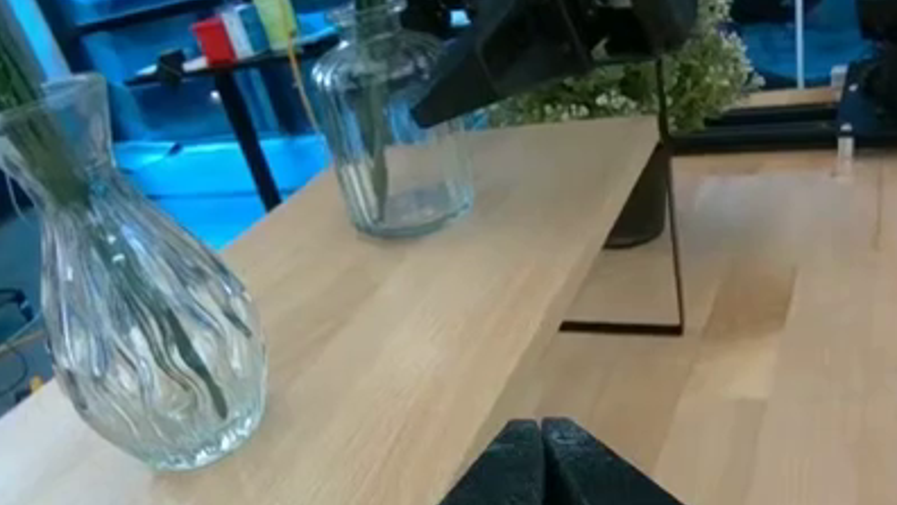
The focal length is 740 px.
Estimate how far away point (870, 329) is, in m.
0.449
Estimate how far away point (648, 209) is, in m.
0.593
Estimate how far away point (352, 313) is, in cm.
29.7
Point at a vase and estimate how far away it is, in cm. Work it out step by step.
Location: (150, 322)
Opposite edges: (50, 82), (204, 462)
Apparent size = √((204 − 50)² + (462 − 82)²) = 410 px
Physical size ≈ 11.7 cm
Distance = focal length × physical size ÷ apparent size = 740 × 11.7 ÷ 410 = 21.1 cm
